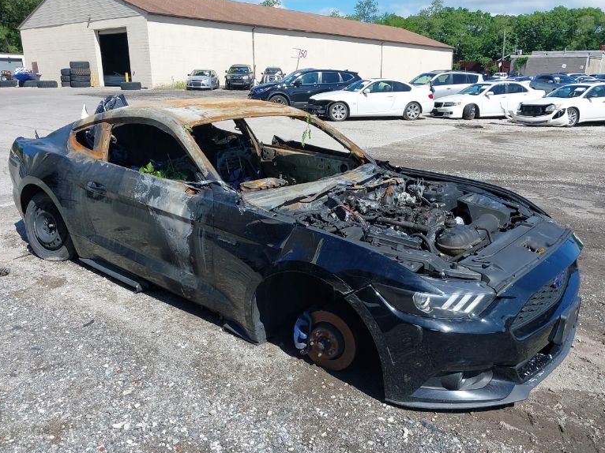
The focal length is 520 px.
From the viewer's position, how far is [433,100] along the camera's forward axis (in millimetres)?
19397

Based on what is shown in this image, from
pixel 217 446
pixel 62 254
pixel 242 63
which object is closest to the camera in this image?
pixel 217 446

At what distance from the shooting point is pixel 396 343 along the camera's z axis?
275cm

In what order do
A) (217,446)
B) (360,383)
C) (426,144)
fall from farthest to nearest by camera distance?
1. (426,144)
2. (360,383)
3. (217,446)

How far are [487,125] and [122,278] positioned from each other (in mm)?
15847

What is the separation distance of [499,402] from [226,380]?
1.63 metres

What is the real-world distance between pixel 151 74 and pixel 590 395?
35.6 m

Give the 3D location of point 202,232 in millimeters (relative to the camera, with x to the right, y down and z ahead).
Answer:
(-672, 40, 3521)

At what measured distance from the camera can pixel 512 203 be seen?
405 centimetres

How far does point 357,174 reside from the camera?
14.3 feet

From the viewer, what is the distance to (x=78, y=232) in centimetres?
457

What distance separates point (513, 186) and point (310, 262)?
662 centimetres

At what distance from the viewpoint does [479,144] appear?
1346 cm

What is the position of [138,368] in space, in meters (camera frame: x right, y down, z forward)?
(-1.08, 0.94, 3.44)

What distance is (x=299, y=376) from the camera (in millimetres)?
3343

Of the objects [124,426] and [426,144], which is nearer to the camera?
[124,426]

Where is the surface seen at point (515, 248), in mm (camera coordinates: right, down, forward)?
(1313, 139, 3177)

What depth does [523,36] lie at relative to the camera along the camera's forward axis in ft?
250

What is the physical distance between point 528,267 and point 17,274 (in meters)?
4.42

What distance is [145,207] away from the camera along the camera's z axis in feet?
12.6

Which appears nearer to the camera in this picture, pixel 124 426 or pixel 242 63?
pixel 124 426

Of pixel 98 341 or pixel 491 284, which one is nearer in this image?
pixel 491 284

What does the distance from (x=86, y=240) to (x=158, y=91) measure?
31.1m
